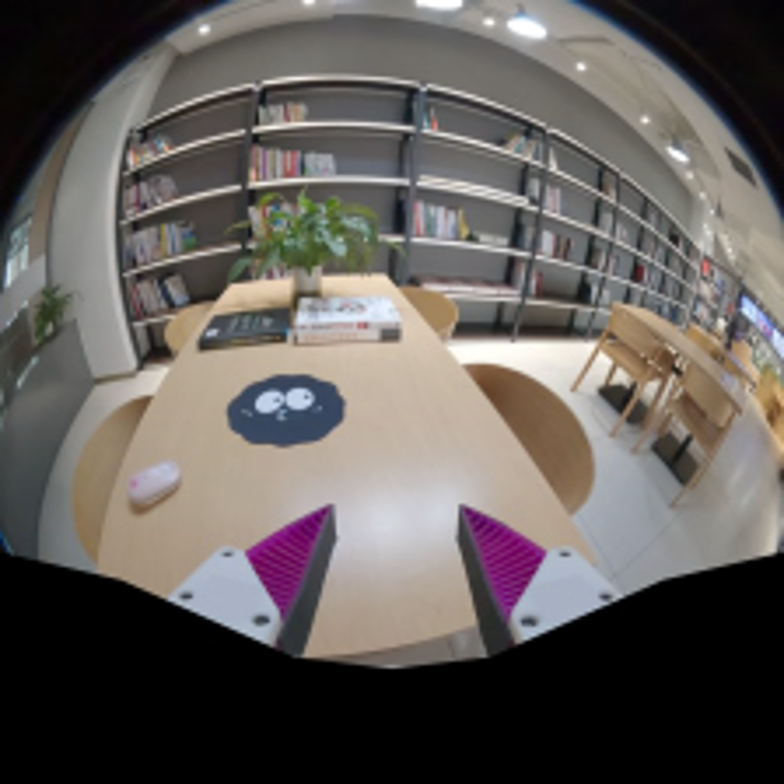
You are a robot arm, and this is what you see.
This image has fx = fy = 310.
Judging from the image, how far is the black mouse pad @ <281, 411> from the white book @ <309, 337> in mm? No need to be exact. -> The estimated distance from the white book @ <309, 337> to the black mouse pad @ <281, 411> is 267 millimeters.
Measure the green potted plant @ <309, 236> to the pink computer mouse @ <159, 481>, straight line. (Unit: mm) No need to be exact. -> The straight-line distance between the green potted plant @ <309, 236> and the pink computer mouse @ <159, 481> is 720 millimeters.
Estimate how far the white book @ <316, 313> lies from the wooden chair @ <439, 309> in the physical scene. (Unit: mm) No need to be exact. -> The white book @ <316, 313> lies at a distance from the wooden chair @ <439, 309> of about 553 millimeters.
